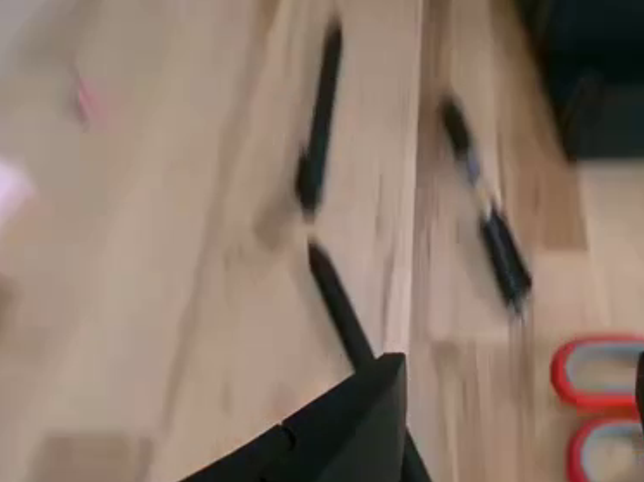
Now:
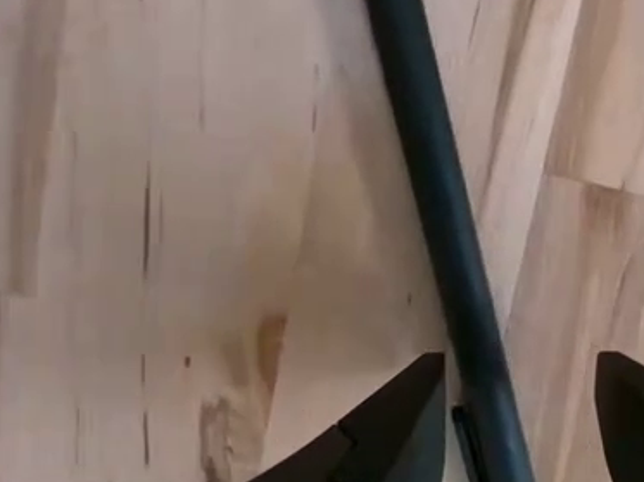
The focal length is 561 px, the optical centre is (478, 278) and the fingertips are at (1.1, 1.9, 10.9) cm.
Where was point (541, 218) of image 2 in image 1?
[413, 363]
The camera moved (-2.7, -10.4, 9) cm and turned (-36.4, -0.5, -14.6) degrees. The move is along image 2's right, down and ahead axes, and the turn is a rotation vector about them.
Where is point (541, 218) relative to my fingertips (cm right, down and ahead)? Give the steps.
Match in image 1: (413, 363)
Lens distortion: small
Corrected for the turn = (413, 363) rotated by (36.4, 0.5, 14.6) degrees = (439, -36)
Shift in y = -36 − 218 = -254 px
Pixels from centre = -36 − 278 = -314 px
Depth = (focal length × move down − pixels from centre × move ahead) ÷ shift = (561 × (-10.4) − (-314) × 9) ÷ (-254) = (-5834.4 − (-2826)) ÷ (-254) = -3008.4 ÷ (-254) = 11.8 cm
Right of the camera = (x − centre x) × depth ÷ focal length = (541 − 478) × 11.8 ÷ 561 = 1.3 cm
Down from the camera = (y − centre y) × depth ÷ focal length = (218 − 278) × 11.8 ÷ 561 = -1.3 cm
From the fingertips = (right, down, depth) − fingertips = (1.3, -1.3, 11.8) − (1.1, 1.9, 10.9) = (0.2, -3.2, 0.9) cm
Would closing now pinch that exact spot? no
